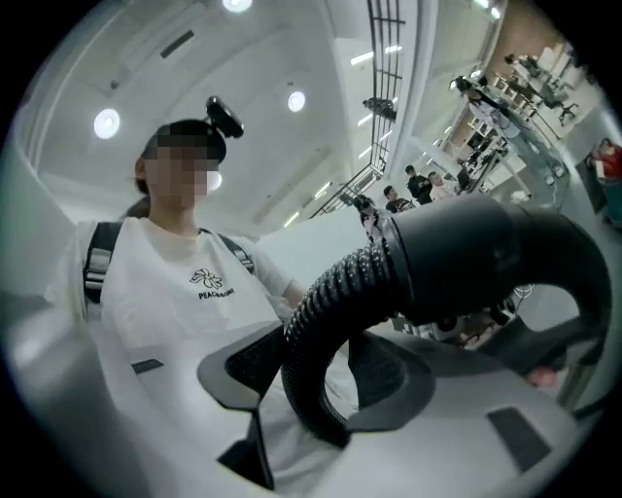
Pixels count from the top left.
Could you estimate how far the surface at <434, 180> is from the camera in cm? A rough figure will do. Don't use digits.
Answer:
one hundred eighty-one centimetres
